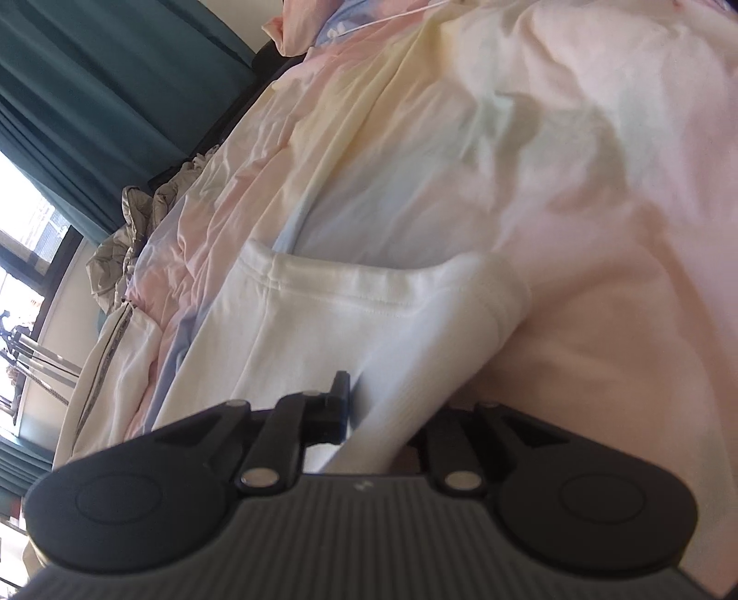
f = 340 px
Say the depth of the surface at x=226, y=387. Report lengths in m. A rough figure will do. Answer: ~0.23 meters
the surface at x=475, y=230 vs the surface at x=610, y=239, which is further away Answer: the surface at x=475, y=230
I want to know how far the surface at x=189, y=557 is from the camera. Report lengths in m. A rough figure will do. Answer: ~0.04 meters
Depth to the surface at x=113, y=79, please. Report lengths in m. A rough figure will do. Answer: ~1.02 meters
